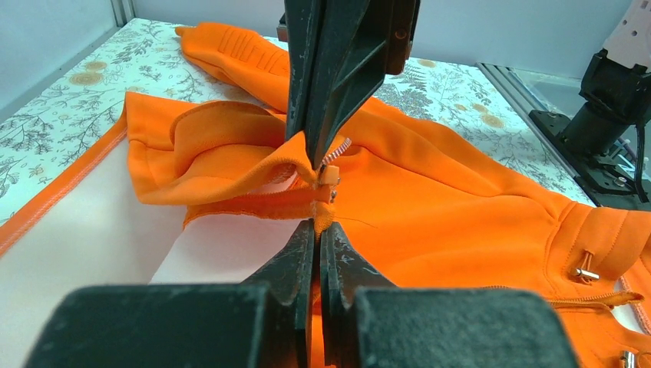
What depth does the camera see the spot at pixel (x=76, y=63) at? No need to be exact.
20 inches
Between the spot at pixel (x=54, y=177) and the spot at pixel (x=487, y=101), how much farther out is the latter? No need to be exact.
11 inches
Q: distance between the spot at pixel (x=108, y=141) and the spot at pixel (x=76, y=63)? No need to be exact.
10 inches
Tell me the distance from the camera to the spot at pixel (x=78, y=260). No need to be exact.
10 inches
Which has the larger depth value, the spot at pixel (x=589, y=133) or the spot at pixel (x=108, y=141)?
The spot at pixel (x=589, y=133)
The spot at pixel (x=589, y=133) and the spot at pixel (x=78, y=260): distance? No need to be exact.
24 inches
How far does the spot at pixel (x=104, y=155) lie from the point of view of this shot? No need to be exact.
13 inches
